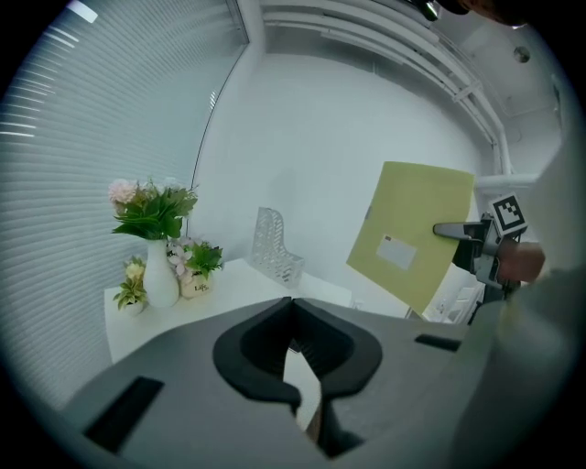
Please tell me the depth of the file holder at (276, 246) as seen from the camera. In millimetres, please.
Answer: 624 mm.
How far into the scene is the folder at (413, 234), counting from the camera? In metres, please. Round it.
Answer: 0.25 m.
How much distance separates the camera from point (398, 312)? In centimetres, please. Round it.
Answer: 102 cm.
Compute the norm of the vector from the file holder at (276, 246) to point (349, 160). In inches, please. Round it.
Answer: 33 in.
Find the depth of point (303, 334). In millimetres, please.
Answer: 88 mm.
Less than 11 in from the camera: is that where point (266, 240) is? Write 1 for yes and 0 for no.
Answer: 0
